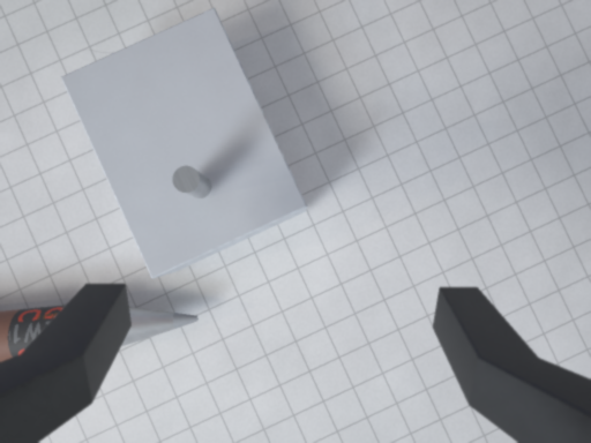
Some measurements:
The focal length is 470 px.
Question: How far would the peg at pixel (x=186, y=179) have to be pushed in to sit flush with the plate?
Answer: about 18 mm

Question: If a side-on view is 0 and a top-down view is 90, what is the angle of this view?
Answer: about 88 deg

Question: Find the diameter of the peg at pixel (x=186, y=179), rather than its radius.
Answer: about 7 mm

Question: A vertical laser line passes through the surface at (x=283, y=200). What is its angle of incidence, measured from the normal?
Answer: about 0 deg

